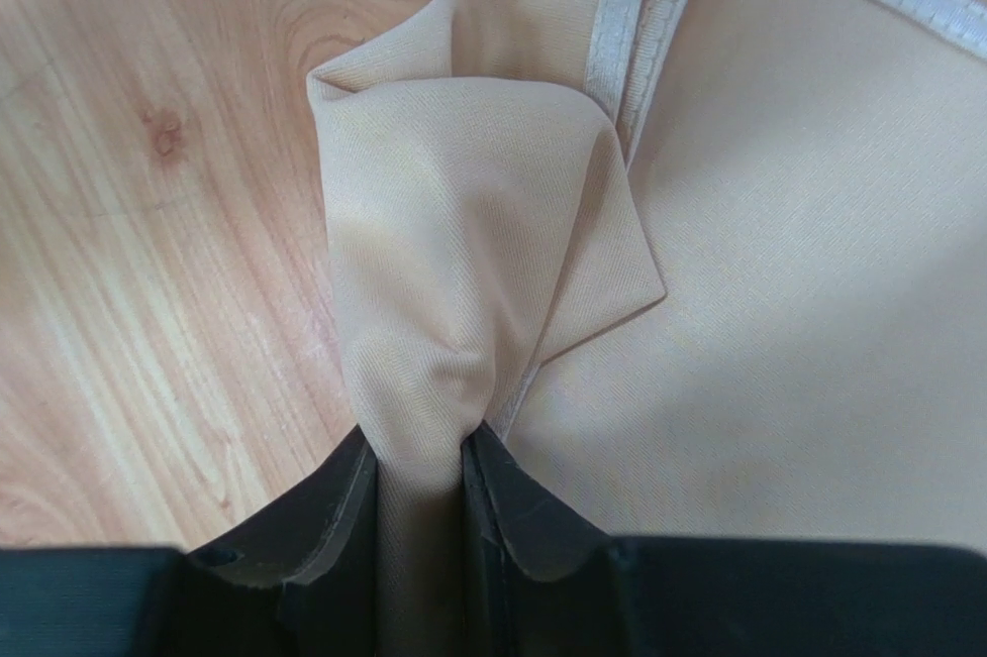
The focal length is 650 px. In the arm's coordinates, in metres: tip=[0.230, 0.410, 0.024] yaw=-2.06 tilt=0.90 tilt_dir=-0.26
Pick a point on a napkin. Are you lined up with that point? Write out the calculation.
Napkin: at (474, 302)
Going straight down, the gripper lands at: (431, 430)
Error right in the image ≈ 0.019 m
Error up in the image ≈ 0.028 m
Image right, in the arm's axes = (cos(yaw), sin(yaw)) = (cos(-2.06), sin(-2.06)) = (-0.470, -0.883)
Image up, in the arm's axes = (-sin(yaw), cos(yaw)) = (0.883, -0.470)
Move = error right × image right + error up × image up = 0.019 × (-0.470, -0.883) + 0.028 × (0.883, -0.470) = (0.016, -0.030) m
Goal = tip + move = (0.230, 0.410) + (0.016, -0.030) = (0.246, 0.380) m
Distance to move = √(0.016² + (-0.030)²) = 0.034 m
Lined up (within 0.02 m)? 0.034 ≥ 0.02, so no
